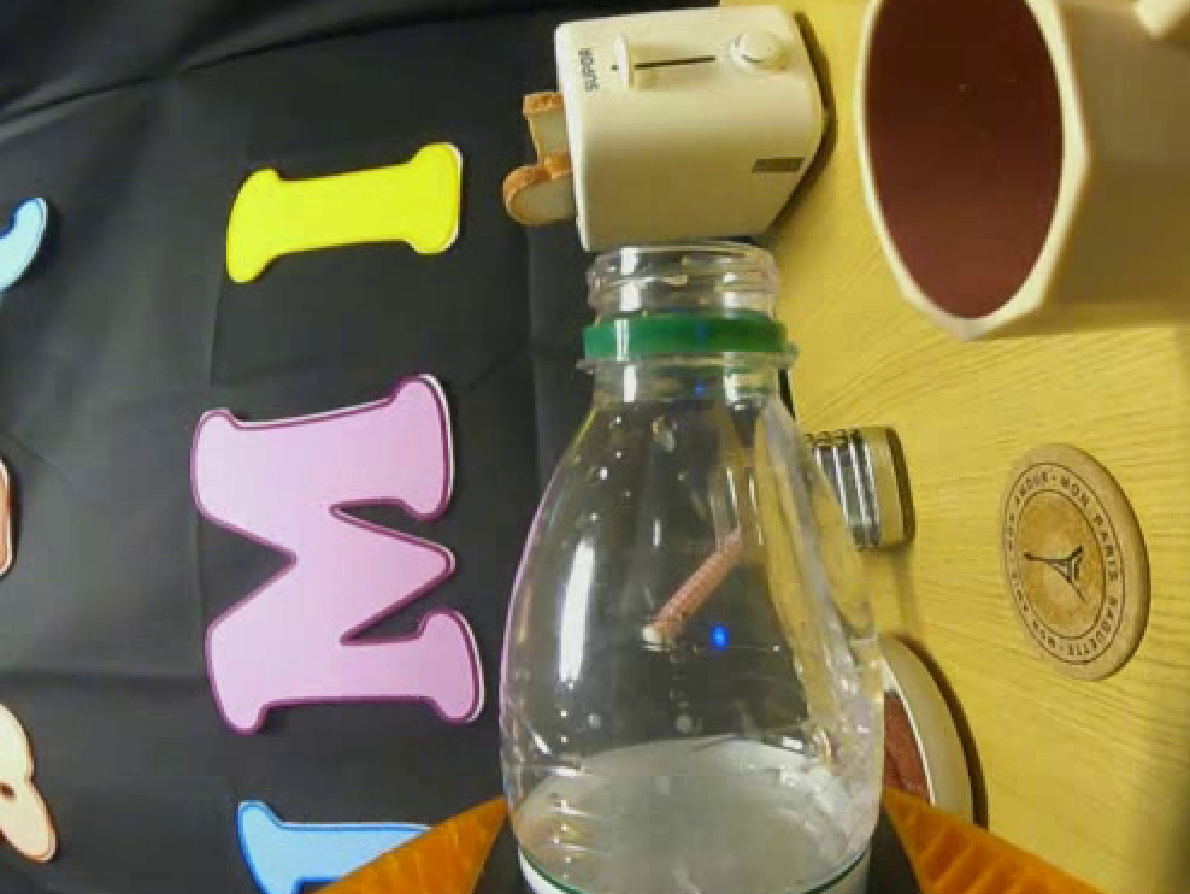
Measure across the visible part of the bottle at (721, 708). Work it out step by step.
Real size ~ 5.5 cm
Edge pixels: (499, 708), (880, 708)
Size in pixels = 880 - 499 = 381 px
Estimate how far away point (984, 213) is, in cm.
16.5
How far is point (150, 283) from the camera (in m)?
0.736
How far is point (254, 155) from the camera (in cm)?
77.8
